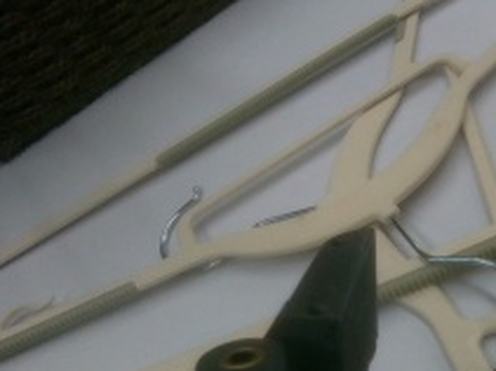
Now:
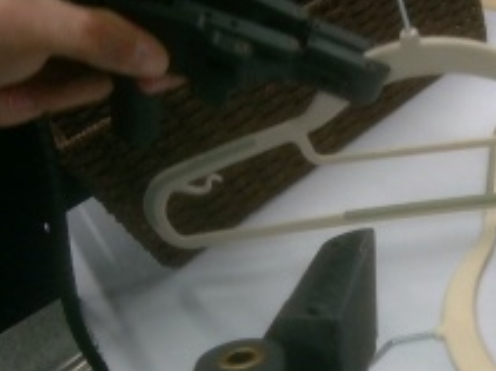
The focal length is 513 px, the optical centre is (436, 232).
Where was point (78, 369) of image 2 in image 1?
hidden
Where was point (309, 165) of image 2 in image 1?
[179, 27]
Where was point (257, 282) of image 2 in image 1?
[103, 168]
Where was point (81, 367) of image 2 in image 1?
hidden
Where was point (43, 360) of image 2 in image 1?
out of view
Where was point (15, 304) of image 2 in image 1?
out of view
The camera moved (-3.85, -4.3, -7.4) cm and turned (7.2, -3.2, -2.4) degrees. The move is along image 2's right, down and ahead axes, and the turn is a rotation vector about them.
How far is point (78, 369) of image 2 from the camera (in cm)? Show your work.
In image 1: hidden, so can't triangulate
Depth by eye ≈ 119.8 cm
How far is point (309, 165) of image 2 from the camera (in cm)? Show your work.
In image 1: (179, 27)
Lens distortion: small
With the camera's turn undone = (179, 27) rotated by (-7.2, 3.2, 2.4) degrees = (230, 93)
Shift in x = 230 − 309 = -79 px
Pixels from centre = 230 − 436 = -206 px
Depth = (focal length × move right − pixels from centre × move ahead) / shift = (513 × (-3.85) − (-206) × (-7.4)) / (-79) = (-1975.05 − 1524.4) / (-79) = -3499.45 / (-79) = 44.3 cm
